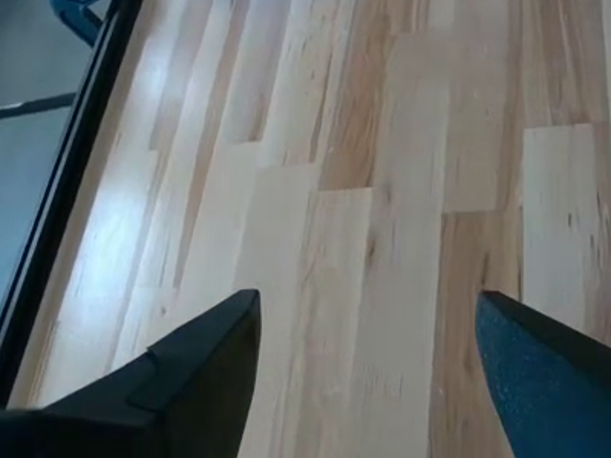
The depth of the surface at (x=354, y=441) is 25.6 centimeters.
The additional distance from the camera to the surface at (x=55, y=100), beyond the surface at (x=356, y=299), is 204.8 centimeters.
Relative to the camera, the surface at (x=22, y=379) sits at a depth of 38.7 centimeters.
